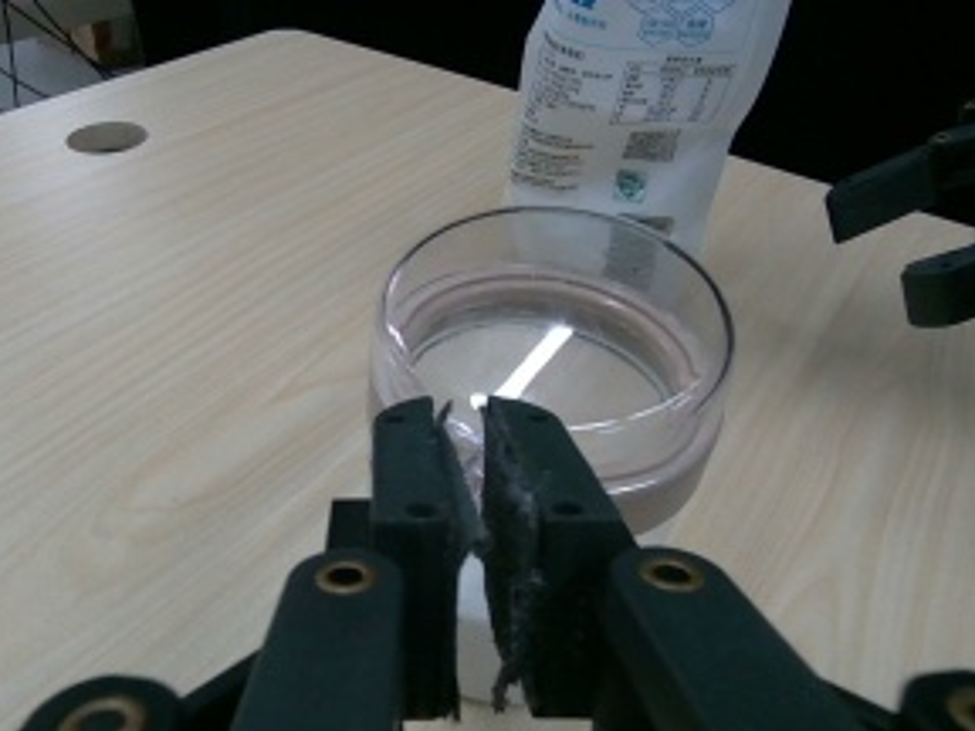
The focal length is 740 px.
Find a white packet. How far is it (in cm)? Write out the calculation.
Pixel: (644, 69)
Endpoints: (523, 68), (735, 126)
Apparent size = √((735 − 523)² + (126 − 68)²) = 220 px
True size ≈ 8.9 cm
Distance from the camera = focal length × true size / apparent size = 740 × 8.9 / 220 = 29.9 cm
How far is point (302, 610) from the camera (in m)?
0.068
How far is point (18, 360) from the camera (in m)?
0.301
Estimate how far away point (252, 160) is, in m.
0.448
